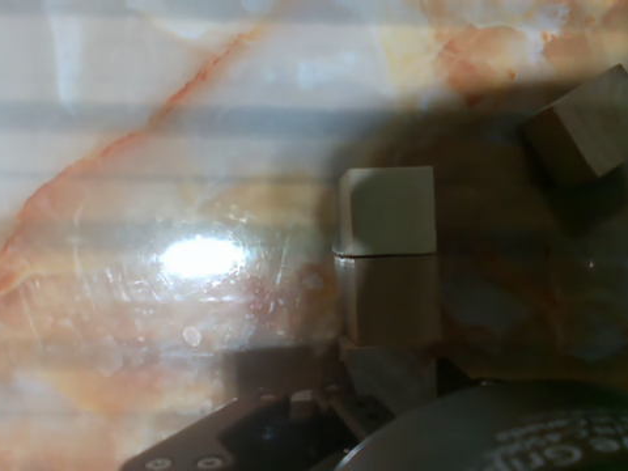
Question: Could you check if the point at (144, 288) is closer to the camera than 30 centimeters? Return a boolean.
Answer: True

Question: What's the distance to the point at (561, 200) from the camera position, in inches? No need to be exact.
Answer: 9 inches

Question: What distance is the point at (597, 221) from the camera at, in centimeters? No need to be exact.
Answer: 24 centimeters

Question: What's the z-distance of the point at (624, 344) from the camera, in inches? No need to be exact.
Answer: 9 inches

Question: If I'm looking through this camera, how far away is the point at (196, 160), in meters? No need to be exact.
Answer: 0.23 meters

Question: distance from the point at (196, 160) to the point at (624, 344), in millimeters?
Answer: 183 millimeters

